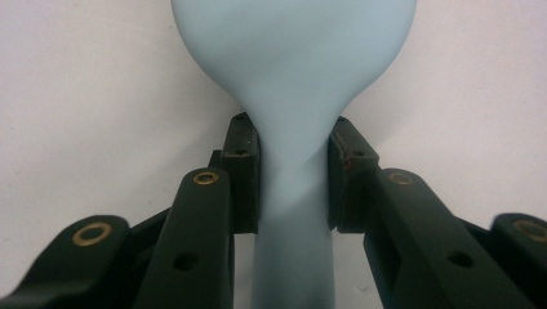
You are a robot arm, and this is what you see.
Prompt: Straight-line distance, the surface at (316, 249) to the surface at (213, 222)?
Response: about 4.1 cm

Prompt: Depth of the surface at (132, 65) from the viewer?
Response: about 12.4 cm

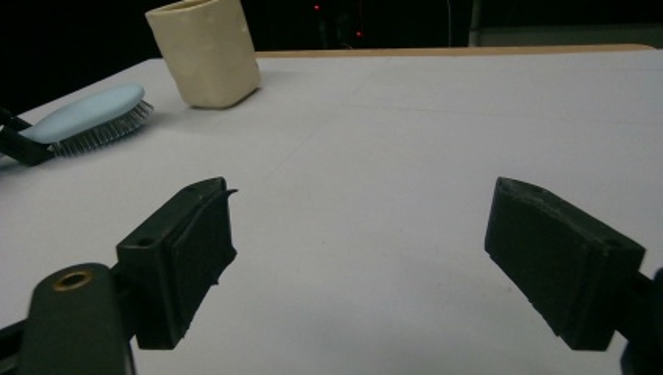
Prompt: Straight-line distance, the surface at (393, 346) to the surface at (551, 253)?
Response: about 8.8 cm

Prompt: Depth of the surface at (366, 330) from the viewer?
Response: about 15.2 cm

